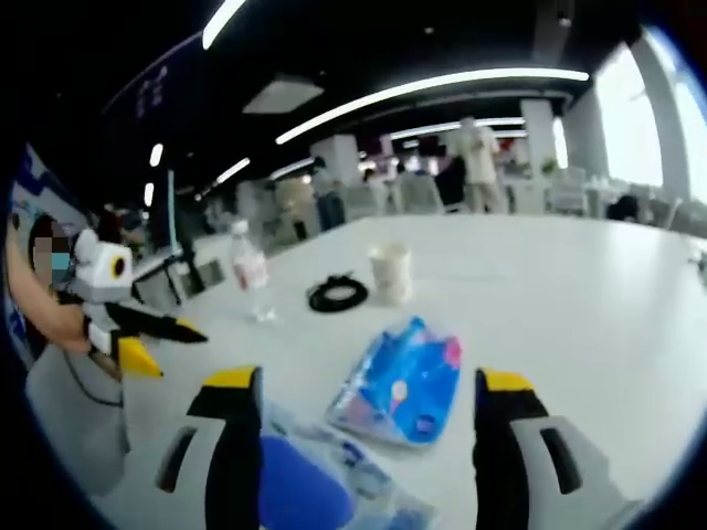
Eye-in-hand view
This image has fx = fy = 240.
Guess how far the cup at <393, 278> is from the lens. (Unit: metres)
0.343 metres
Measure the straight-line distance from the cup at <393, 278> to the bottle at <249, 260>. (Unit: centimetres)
23.1 centimetres
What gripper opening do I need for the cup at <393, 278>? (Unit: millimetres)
55 millimetres
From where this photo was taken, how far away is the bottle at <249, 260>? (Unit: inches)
13.6 inches
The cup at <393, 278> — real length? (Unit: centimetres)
9.9 centimetres
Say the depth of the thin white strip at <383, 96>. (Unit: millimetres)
3331 millimetres
